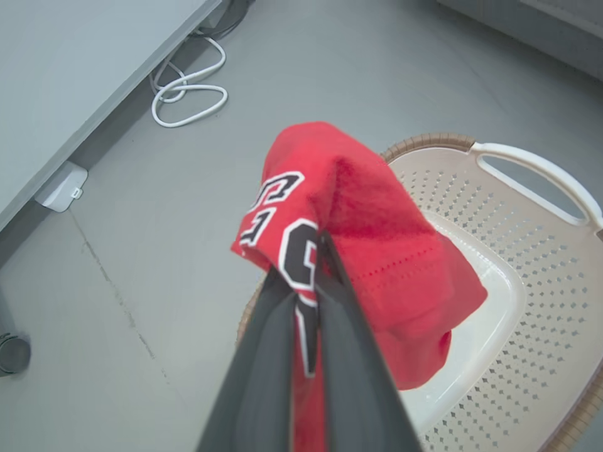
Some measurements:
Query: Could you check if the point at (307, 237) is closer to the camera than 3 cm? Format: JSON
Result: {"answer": false}
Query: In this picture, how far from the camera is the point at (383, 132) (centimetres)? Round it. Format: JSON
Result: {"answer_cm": 45}
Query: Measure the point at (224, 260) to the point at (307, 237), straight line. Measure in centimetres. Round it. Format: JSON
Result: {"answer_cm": 41}
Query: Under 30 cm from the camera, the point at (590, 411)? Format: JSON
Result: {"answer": true}
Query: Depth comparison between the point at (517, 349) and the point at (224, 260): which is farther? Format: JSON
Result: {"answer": "point at (224, 260)"}
